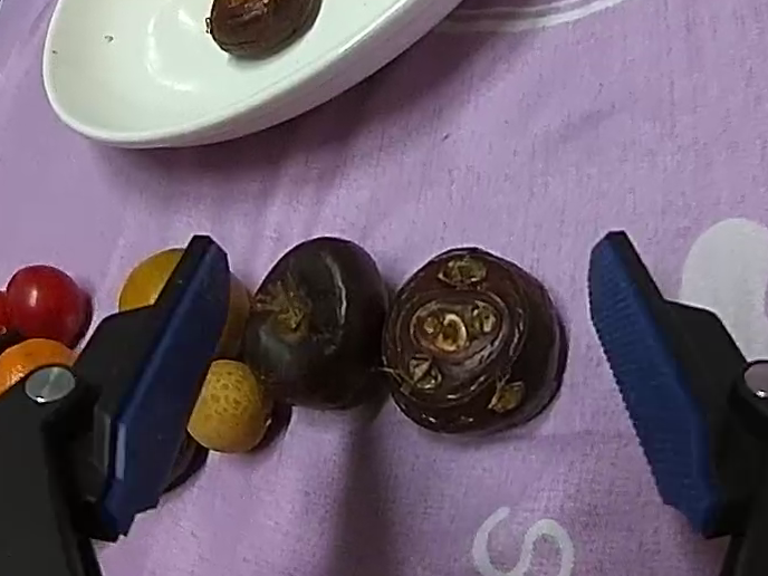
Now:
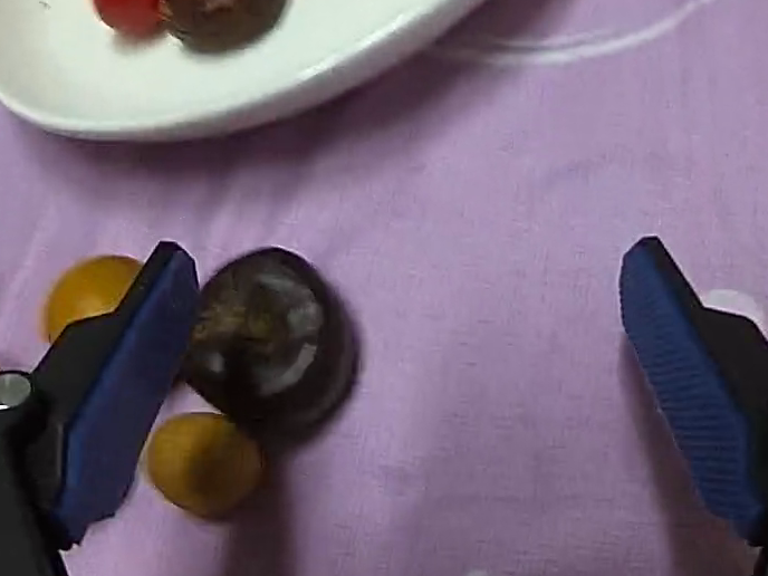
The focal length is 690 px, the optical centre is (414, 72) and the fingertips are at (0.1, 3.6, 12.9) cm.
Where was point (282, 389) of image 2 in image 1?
[327, 360]
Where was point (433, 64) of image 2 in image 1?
[455, 39]
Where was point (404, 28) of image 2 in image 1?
[413, 9]
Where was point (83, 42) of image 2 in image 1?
[143, 65]
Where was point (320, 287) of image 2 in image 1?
[361, 261]
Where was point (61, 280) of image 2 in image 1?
[128, 279]
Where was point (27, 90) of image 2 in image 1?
[95, 115]
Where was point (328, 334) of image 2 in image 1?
[371, 303]
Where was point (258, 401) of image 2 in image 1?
[307, 374]
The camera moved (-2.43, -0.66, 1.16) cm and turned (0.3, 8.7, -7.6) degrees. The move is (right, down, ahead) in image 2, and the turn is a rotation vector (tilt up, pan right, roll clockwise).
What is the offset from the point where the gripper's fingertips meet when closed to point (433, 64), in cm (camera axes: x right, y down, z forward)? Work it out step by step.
In image 1: (455, 39)
Lens distortion: small
Without the rotation = (455, 39) rotated by (-0.3, -8.7, 7.6) degrees = (354, 41)
Disparity in x = 354 - 433 = -79 px
Pixels from centre = 354 - 414 = -60 px
Depth = (focal length * move right - pixels from centre * move ahead) / disparity = (690 * (-2.43) - (-60) * 1.16) / (-79) = (-1676.7 - (-69.6)) / (-79) = -1607.1 / (-79) = 20.3 cm
Right of the camera = (x - centre x) * depth / focal length = (433 - 414) * 20.3 / 690 = 0.6 cm
Down from the camera = (y - centre y) * depth / focal length = (64 - 72) * 20.3 / 690 = -0.2 cm
From the fingertips = (right, down, depth) - fingertips = (0.6, -0.2, 20.3) - (0.1, 3.6, 12.9) = (0.5, -3.8, 7.4) cm
Would closing now pinch that exact spot? no
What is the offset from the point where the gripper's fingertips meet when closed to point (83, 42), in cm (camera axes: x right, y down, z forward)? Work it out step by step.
In image 1: (143, 65)
Lens distortion: too large to triangulate
Estimated depth: about 24.5 cm
Right of the camera: about -12.8 cm
Down from the camera: about -1.1 cm
From the fingertips = (right, down, depth) - fingertips = (-12.8, -1.1, 24.5) - (0.1, 3.6, 12.9) = (-12.9, -4.7, 11.6) cm
Would closing now pinch that exact spot? no
